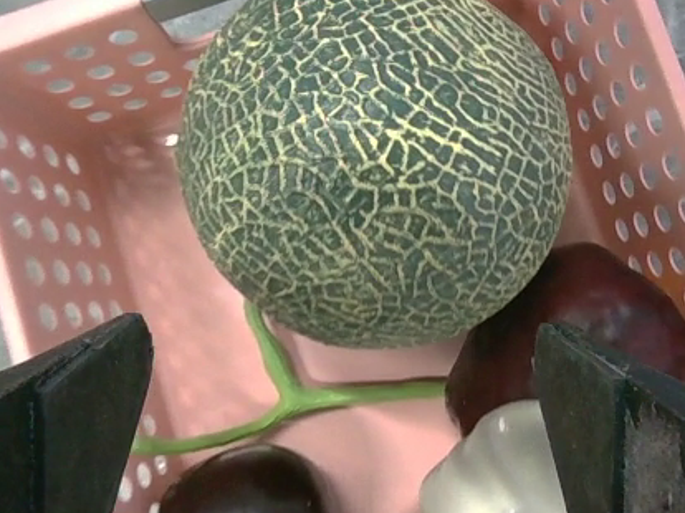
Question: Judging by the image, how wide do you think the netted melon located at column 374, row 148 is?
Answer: Looks like 10.8 cm.

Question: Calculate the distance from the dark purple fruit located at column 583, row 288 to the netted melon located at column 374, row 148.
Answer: 9.2 cm or so.

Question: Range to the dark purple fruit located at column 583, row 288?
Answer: 20.2 cm, roughly.

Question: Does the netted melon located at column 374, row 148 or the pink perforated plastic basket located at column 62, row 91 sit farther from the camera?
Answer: the pink perforated plastic basket

